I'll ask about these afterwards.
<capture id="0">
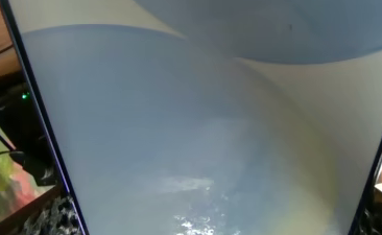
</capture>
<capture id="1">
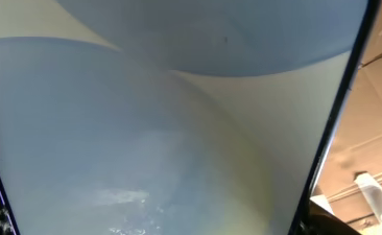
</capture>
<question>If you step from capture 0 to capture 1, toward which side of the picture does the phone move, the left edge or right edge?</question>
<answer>Left edge.</answer>
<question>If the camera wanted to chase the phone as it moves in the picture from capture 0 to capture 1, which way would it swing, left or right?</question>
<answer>Left.</answer>
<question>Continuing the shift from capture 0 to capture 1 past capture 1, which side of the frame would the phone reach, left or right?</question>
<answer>Left.</answer>
